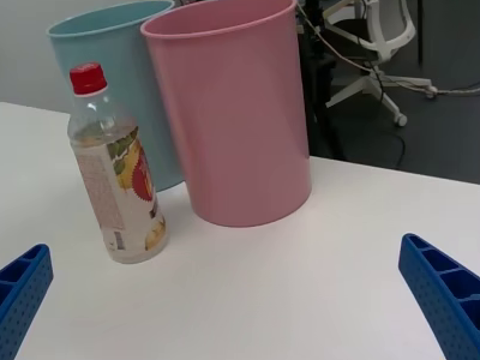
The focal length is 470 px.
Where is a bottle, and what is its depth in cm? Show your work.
Position in the image: (115, 167)
Edges: (79, 66), (147, 259)
Size in pixels = √((147 - 79)² + (259 - 66)²) = 205 px
Real size ≈ 21.1 cm
Distance from the camera = focal length · real size / size in pixels = 470 · 21.1 / 205 = 48.4 cm
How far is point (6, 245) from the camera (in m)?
0.56
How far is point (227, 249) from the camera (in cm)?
49.0
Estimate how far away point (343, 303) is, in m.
0.40
